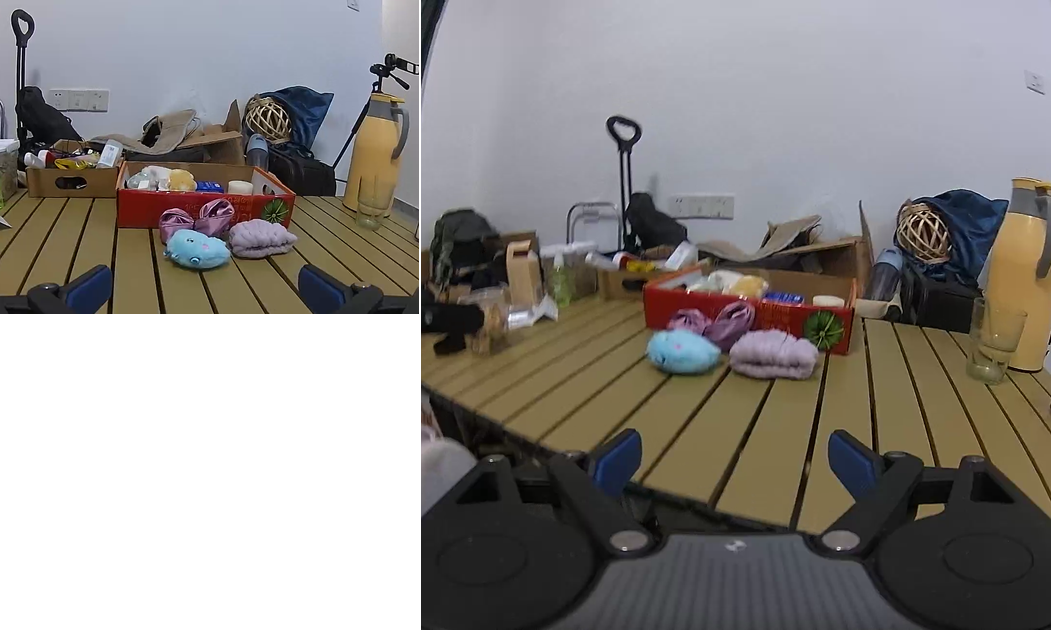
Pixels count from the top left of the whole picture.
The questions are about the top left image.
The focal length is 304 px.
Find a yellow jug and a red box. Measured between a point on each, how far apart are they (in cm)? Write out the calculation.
Yellow jug: at (376, 160), depth ≈ 65.7 cm
Red box: at (137, 210), depth ≈ 50.9 cm
Difference in the image plane ≈ 54.3 cm
Depth difference = 65.7 − 50.9 = 14.8 cm
Straight-line distance = √(difference in the image plane² + depth difference²) = √(54.3² + 14.8²) = 56.3 cm
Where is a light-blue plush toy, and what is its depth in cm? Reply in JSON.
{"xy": [197, 254], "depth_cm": 40.2}
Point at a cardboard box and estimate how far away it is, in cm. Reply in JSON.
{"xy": [74, 181], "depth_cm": 62.2}
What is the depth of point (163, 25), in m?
1.107
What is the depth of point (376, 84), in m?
1.110
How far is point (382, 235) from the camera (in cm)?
57.7
